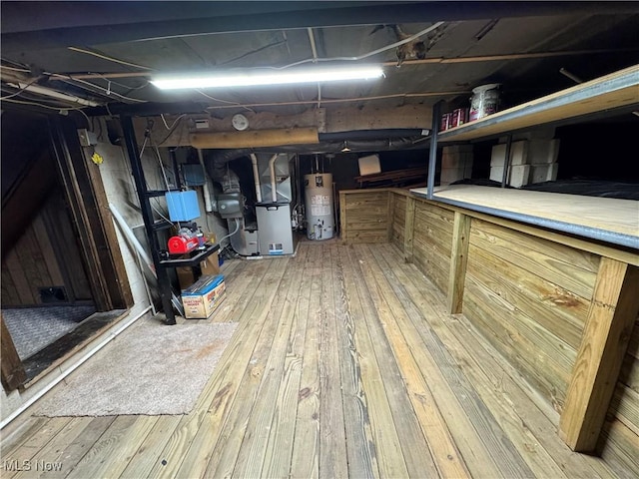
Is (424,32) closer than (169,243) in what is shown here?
Yes

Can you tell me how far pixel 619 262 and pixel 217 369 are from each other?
2.16m

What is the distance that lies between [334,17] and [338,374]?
1.81m

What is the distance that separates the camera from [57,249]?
2.45 meters

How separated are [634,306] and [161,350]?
272 cm

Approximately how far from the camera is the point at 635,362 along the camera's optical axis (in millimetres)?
949

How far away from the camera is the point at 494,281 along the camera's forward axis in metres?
1.74

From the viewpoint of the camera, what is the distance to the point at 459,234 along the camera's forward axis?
81.4 inches

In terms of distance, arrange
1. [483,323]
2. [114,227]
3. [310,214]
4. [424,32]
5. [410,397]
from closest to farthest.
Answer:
[424,32] → [410,397] → [483,323] → [114,227] → [310,214]

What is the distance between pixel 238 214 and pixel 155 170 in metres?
1.35

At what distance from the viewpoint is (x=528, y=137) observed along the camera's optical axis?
2.15 meters

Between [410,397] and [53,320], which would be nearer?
[410,397]

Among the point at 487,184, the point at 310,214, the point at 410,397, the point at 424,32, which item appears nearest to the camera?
the point at 424,32

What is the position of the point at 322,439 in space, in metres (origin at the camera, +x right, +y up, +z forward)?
(0.02, -0.99, 1.20)

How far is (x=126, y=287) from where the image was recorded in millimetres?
2289

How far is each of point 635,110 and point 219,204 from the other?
416 centimetres

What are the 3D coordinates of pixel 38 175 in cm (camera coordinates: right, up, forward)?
(-251, 58, 216)

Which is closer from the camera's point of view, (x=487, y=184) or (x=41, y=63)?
(x=41, y=63)

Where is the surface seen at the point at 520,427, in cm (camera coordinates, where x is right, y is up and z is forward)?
(100, -94, 121)

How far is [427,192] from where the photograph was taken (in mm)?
2502

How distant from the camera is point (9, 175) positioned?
209cm

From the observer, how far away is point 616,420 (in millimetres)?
1017

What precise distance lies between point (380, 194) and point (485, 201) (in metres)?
2.77
